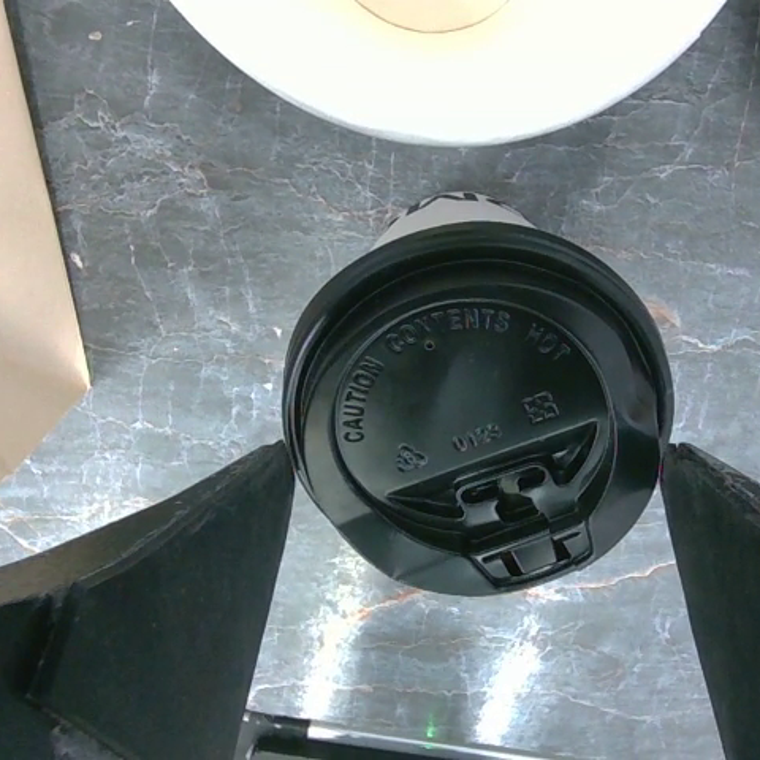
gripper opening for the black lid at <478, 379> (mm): 82
